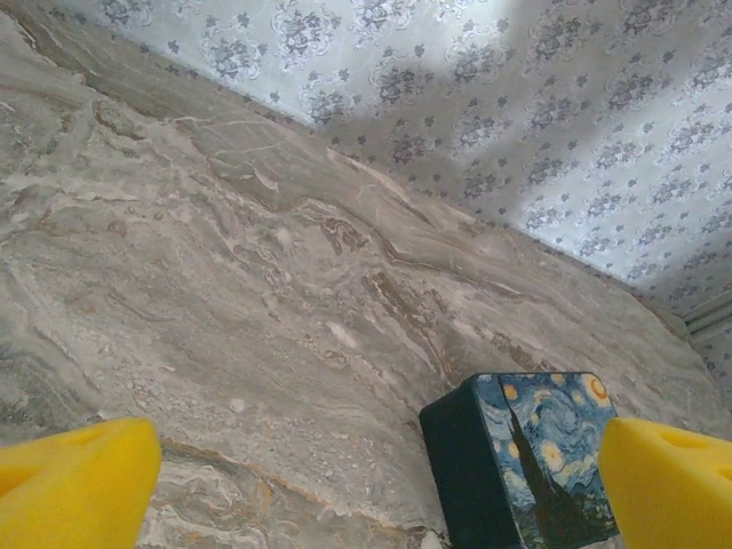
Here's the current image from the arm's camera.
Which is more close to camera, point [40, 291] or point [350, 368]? Point [40, 291].
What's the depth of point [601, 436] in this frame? About 38.8 centimeters.
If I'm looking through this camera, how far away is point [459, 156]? About 56.8 centimeters.
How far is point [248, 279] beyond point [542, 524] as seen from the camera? About 7.6 centimeters.
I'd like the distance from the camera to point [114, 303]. About 31.5 centimeters.
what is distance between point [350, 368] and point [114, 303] About 19.0 centimeters.
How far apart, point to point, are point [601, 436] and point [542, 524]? About 12.2 centimeters.
